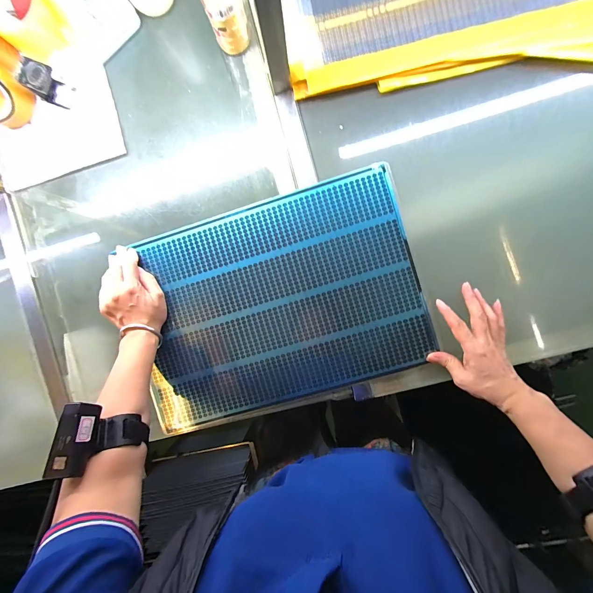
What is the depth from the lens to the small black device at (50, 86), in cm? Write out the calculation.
Edge pixels: (20, 63), (72, 101)
Actual size across the line of sight ≈ 9.7 cm
Size in pixels = √((72 − 20)² + (101 − 63)²) = 64 px
Focal length ≈ 270 px
Depth = focal length × actual size ÷ size in pixels = 270 × 9.7 ÷ 64 = 40.9 cm
